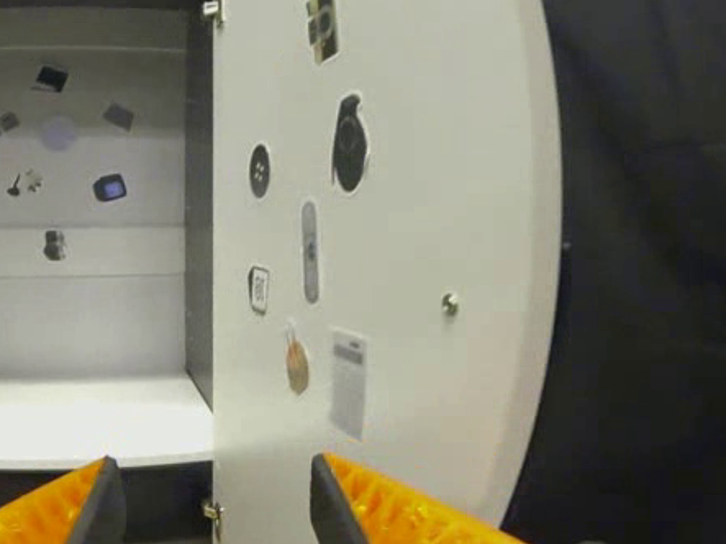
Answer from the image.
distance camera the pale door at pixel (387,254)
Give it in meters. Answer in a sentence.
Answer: The pale door at pixel (387,254) sits 0.225m from the camera.
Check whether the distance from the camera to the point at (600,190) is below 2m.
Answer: yes
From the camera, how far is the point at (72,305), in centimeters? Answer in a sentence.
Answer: Relative to the camera, the point at (72,305) sits at a depth of 66.4cm.
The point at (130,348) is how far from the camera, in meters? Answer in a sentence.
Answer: The distance between the lens and the point at (130,348) is 0.712m.
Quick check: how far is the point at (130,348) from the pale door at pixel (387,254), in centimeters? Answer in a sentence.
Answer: From the point at (130,348) to the pale door at pixel (387,254) it is 60.9cm.
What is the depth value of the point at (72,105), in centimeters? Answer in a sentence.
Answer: The point at (72,105) is at a depth of 64.3cm.
